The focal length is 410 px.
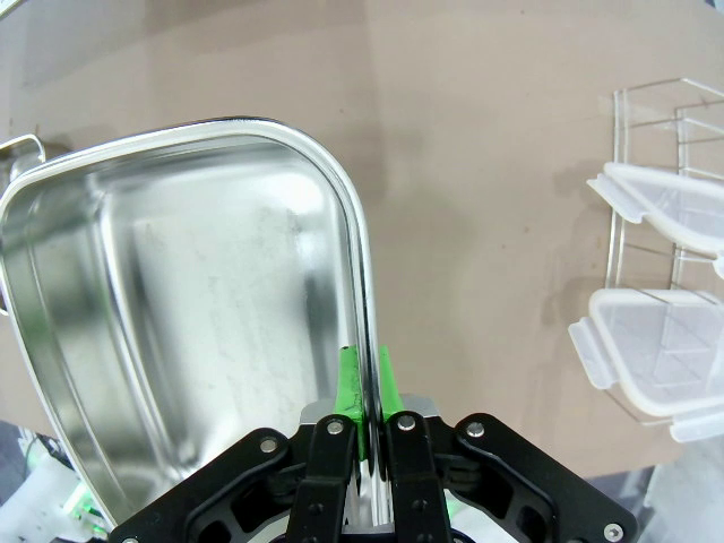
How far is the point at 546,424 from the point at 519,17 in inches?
16.32

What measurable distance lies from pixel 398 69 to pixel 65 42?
374 mm

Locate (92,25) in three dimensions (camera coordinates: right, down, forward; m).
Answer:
(-0.291, -0.276, 0.312)

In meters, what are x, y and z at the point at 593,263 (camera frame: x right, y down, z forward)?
(0.225, -0.017, 0.358)

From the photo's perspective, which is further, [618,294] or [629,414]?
[629,414]

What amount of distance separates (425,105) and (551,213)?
0.15 metres

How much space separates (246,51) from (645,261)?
440mm

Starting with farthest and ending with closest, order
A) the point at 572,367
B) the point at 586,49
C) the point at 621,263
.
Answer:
the point at 572,367, the point at 621,263, the point at 586,49

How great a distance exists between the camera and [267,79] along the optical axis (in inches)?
12.95

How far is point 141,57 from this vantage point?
1.059ft

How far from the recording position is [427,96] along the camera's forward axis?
329 millimetres

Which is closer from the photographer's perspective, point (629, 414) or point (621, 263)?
point (621, 263)

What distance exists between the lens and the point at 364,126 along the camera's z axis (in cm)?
33.7

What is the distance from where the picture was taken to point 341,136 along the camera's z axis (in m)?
0.34

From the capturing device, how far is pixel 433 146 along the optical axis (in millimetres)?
339

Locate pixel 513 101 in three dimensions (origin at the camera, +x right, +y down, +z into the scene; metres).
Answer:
(0.135, -0.160, 0.327)

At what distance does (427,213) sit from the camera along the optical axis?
1.158 ft

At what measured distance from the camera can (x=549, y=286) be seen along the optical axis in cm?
36.5

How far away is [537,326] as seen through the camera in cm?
37.4

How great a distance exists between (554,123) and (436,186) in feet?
0.42

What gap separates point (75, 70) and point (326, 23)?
0.28m

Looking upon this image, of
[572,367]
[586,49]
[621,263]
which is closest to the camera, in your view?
[586,49]
